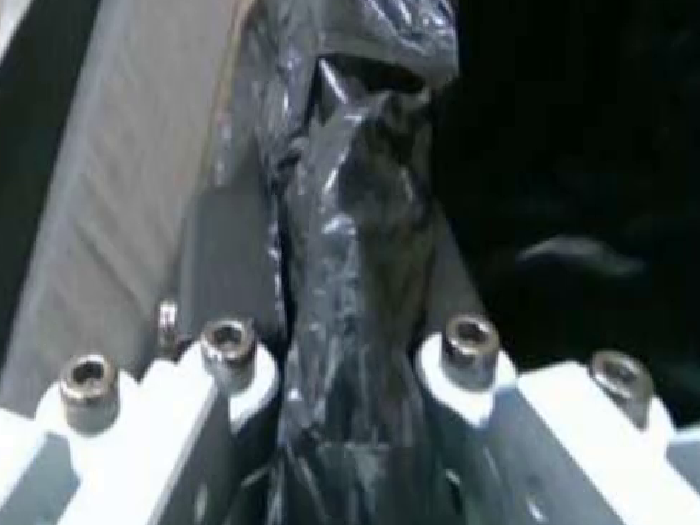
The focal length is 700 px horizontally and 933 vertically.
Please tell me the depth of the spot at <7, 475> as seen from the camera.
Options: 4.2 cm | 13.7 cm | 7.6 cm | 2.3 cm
7.6 cm
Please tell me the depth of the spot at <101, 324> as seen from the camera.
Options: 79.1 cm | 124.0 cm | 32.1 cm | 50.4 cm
50.4 cm
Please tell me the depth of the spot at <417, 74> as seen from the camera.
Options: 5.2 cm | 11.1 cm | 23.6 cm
11.1 cm
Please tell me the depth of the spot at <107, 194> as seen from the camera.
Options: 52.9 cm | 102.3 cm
52.9 cm
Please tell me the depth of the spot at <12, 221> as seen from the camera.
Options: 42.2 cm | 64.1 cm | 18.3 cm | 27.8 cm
42.2 cm
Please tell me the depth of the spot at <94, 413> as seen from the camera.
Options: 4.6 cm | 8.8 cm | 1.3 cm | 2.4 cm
8.8 cm
